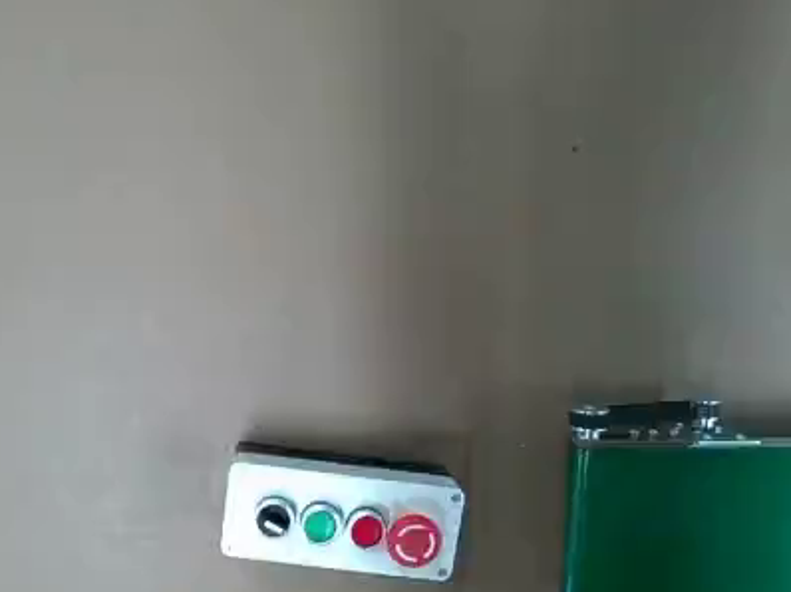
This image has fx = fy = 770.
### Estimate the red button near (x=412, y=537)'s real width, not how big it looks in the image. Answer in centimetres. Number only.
3.6

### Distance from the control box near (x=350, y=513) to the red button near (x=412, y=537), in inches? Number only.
1.8

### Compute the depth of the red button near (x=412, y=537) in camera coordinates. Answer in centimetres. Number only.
53.8

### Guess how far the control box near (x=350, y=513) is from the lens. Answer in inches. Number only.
21.7

